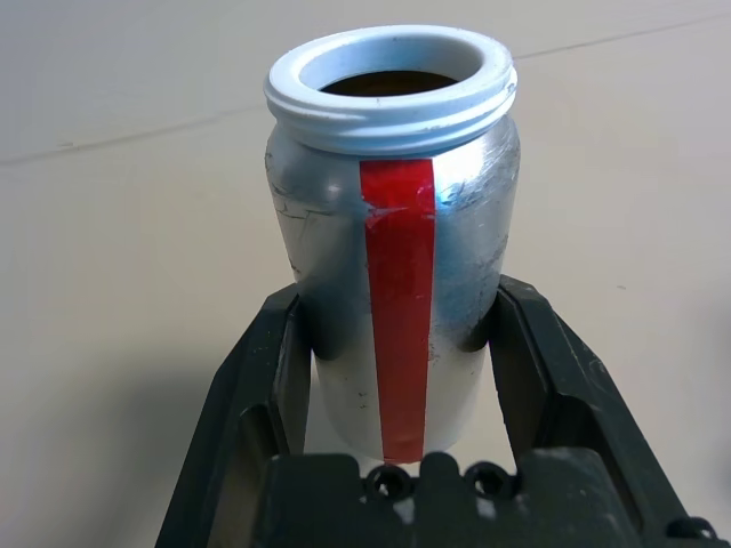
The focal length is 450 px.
| the bottle at (393, 241) distance from lens | 8 cm. |
| foreground pick, pixel (616, 174) vs pixel (367, 219) | Pixel (367, 219). |
| distance camera to pixel (385, 362) | 10 cm. |
| dist pixel (305, 280) to pixel (473, 322) | 4 cm. |
| lens-to-pixel (323, 49) distance | 9 cm. |
| camera depth of pixel (473, 322) | 10 cm. |
| estimated 3D distance, pixel (323, 49) to the bottle at (393, 241) | 4 cm. |
| larger camera distance pixel (305, 280) or pixel (657, 476) | Pixel (305, 280). |
